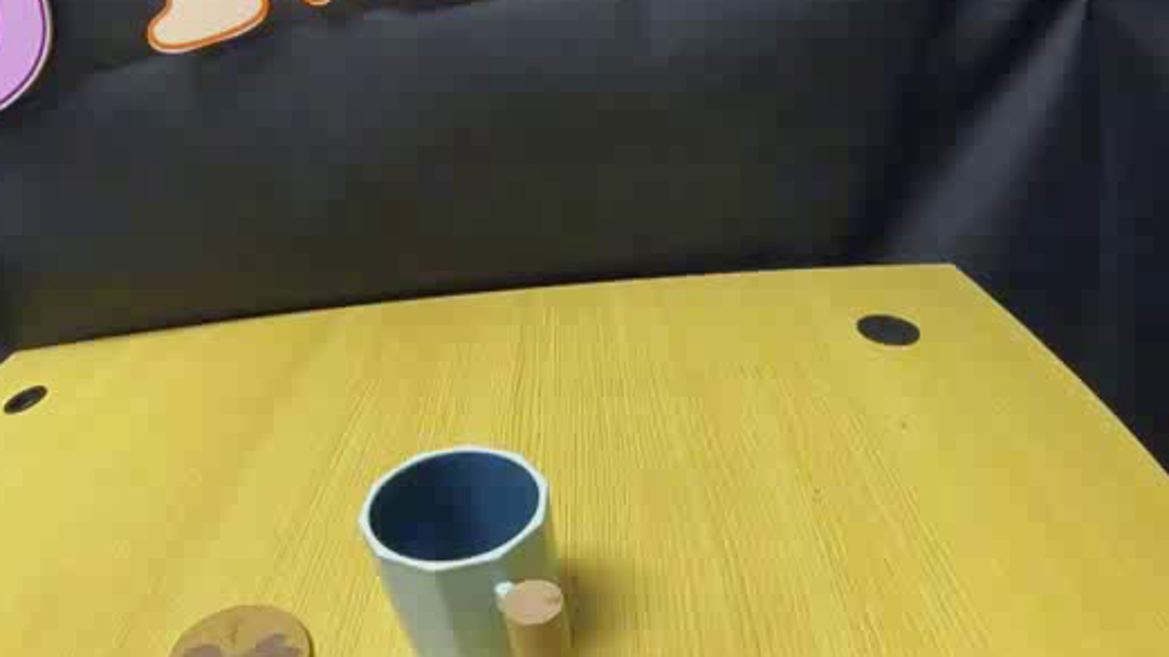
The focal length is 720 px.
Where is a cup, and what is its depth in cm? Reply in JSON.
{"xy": [454, 516], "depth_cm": 32.4}
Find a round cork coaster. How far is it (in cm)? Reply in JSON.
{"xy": [245, 646], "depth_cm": 33.6}
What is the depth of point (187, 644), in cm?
34.2
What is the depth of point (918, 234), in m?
0.651
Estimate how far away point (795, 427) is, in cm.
42.6
